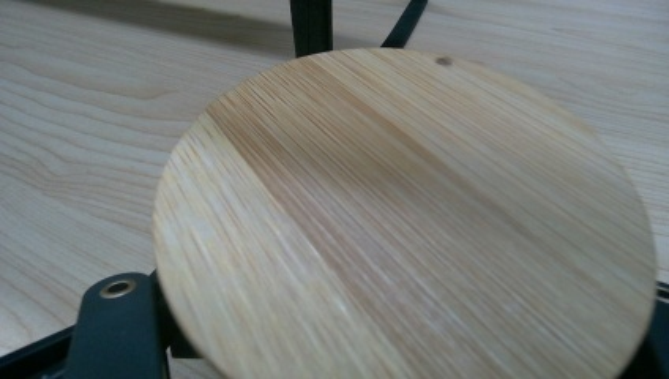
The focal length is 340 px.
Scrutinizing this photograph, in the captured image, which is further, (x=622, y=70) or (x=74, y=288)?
(x=622, y=70)

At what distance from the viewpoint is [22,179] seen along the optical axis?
0.569ft

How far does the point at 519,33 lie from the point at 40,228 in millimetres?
318

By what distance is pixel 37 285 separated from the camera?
0.449 ft

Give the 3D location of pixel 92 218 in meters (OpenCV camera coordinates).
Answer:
(-0.111, 0.014, 0.157)

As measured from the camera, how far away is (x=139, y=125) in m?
0.20

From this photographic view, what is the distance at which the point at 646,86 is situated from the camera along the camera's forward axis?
214 millimetres

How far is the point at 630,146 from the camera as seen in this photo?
185 mm

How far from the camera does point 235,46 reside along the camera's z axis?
252 mm

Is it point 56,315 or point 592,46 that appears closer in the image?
point 56,315

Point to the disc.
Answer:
[403,220]

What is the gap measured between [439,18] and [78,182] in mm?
268

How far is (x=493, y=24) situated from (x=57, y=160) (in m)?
0.30

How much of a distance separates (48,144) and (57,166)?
0.02 metres

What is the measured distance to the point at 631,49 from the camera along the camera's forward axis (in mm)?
237

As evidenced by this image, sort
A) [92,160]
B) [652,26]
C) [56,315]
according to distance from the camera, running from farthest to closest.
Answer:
[652,26]
[92,160]
[56,315]

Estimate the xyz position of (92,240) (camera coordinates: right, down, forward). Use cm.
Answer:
(-10.6, 2.3, 15.0)

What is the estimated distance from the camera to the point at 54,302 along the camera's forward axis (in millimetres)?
132
